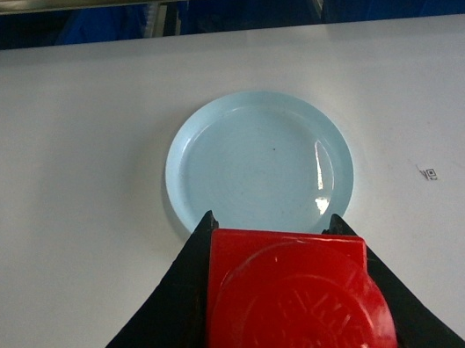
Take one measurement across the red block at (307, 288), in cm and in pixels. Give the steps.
Actual size ≈ 3.1 cm
Endpoints: (207, 288), (379, 288)
Size in pixels = 379 - 207 = 172 px
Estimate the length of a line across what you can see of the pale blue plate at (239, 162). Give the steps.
Actual size ≈ 18.5 cm
Endpoints: (166, 162), (352, 162)
Size in pixels = 352 - 166 = 186 px
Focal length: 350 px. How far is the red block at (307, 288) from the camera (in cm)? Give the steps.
Distance from the camera = focal length × actual size / size in pixels = 350 × 3.1 / 172 = 6.3 cm
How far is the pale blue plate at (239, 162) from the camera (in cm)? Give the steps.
Distance from the camera = focal length × actual size / size in pixels = 350 × 18.5 / 186 = 34.8 cm
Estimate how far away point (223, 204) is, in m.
0.34
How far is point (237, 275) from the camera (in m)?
0.07
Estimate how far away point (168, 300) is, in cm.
6.2
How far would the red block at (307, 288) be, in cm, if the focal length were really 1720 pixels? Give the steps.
Distance from the camera = focal length × actual size / size in pixels = 1720 × 3.1 / 172 = 31.0 cm
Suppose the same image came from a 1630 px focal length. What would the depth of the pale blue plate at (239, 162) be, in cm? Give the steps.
Distance from the camera = focal length × actual size / size in pixels = 1630 × 18.5 / 186 = 162.1 cm
